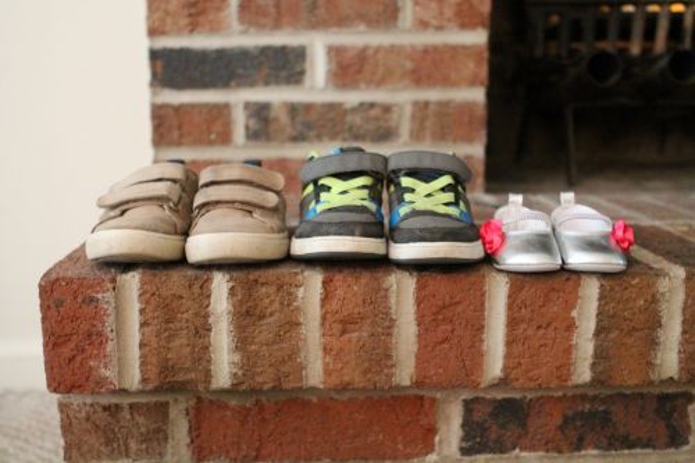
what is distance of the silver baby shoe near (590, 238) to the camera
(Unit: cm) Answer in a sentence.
Relative to the camera, the silver baby shoe near (590, 238) sits at a depth of 79.4 cm.
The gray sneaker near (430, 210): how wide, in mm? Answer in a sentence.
From the image, the width of the gray sneaker near (430, 210) is estimated at 64 mm.
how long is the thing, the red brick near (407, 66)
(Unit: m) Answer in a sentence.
The actual length of the red brick near (407, 66) is close to 0.167 m.
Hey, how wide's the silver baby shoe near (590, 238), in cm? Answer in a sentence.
Width-wise, the silver baby shoe near (590, 238) comes in at 5.1 cm.
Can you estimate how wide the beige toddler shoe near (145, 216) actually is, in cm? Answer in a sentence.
The real-world width of the beige toddler shoe near (145, 216) is close to 7.8 cm.
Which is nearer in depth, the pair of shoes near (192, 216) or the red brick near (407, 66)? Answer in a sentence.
Looking at the pair of shoes near (192, 216) and the red brick near (407, 66), what sits nearer the lens is the pair of shoes.
